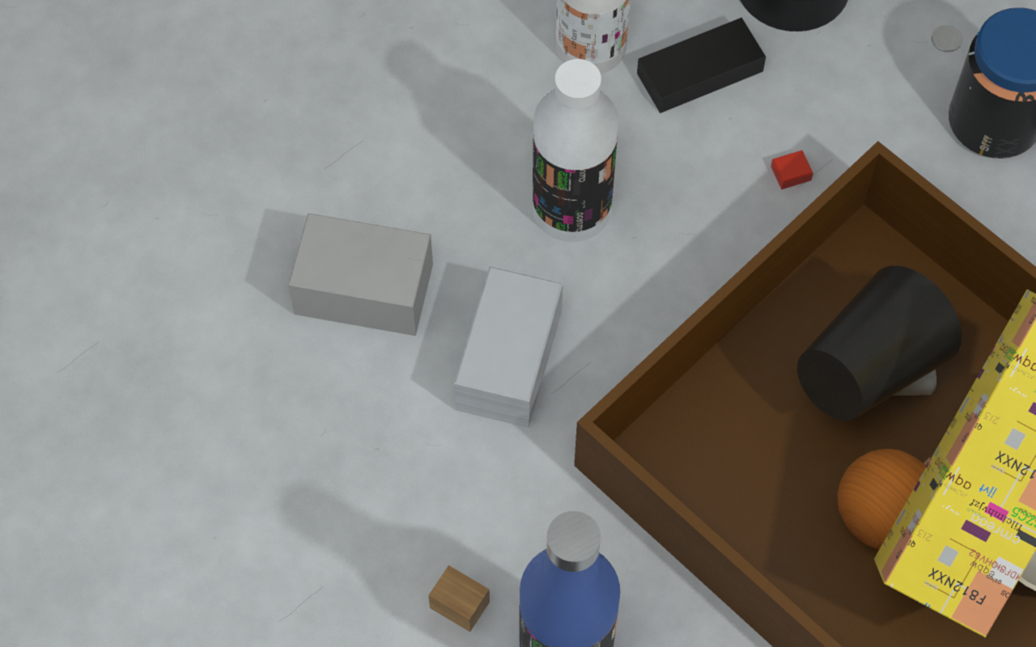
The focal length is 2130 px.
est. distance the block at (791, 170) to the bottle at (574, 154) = 20 centimetres.
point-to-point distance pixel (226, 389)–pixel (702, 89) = 41 centimetres.
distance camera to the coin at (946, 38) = 160 centimetres.
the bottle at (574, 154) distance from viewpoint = 142 centimetres.
